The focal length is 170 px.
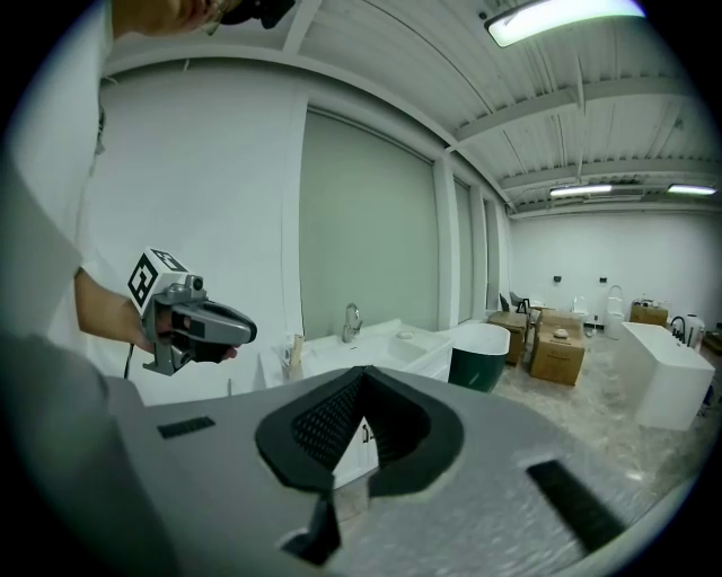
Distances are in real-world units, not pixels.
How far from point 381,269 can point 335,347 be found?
2.405 feet

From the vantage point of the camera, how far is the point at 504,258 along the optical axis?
9.607 feet

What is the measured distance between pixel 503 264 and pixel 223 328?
4092mm

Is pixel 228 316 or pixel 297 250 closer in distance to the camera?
pixel 228 316

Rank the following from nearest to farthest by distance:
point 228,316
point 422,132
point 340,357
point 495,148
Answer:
point 228,316, point 340,357, point 422,132, point 495,148

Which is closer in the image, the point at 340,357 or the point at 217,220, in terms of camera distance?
the point at 217,220

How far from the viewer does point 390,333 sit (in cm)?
119.9

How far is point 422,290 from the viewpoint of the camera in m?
1.71

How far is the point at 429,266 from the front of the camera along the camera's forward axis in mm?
1763

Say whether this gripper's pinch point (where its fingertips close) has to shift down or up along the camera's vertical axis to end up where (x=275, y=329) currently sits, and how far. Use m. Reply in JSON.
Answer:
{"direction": "down", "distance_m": 0.190}

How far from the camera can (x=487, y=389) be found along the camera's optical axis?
1111 mm

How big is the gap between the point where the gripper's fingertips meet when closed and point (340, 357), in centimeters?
92.1

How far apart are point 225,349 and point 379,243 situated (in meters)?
1.30

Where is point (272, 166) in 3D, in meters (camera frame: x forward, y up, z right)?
(0.782, 0.667, -0.506)

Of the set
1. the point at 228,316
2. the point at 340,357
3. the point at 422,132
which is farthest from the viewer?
the point at 422,132

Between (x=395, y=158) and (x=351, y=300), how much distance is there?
4.768 feet

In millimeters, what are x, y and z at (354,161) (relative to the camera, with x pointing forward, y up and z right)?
(1222, 1009, -63)

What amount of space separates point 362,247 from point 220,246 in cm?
93.2

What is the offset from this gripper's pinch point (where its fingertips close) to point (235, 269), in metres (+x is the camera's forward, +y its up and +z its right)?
(0.629, 0.127, -0.627)

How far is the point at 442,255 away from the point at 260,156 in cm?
188.3

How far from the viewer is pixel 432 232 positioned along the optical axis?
1785 millimetres

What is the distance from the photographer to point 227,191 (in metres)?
0.68

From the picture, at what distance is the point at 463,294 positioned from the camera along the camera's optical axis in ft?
7.32

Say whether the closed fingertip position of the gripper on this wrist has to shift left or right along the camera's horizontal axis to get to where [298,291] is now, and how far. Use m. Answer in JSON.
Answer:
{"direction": "left", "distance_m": 0.350}

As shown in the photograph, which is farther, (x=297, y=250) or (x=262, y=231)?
(x=297, y=250)

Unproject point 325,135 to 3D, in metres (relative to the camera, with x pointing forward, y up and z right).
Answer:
(1.072, 1.168, -0.290)

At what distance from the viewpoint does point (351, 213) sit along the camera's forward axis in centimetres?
123.2
